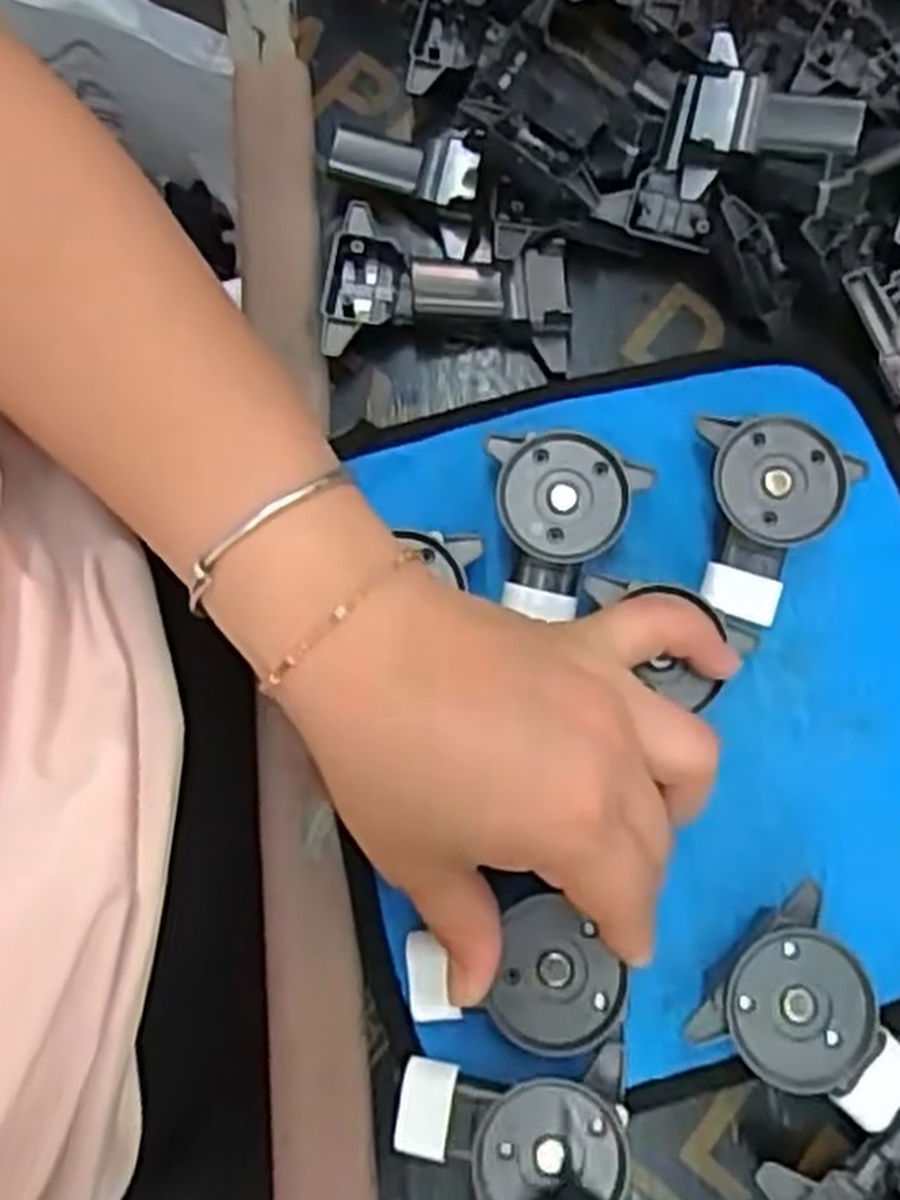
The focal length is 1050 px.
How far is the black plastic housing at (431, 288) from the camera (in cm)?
37.5
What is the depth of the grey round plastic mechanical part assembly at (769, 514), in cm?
35.1
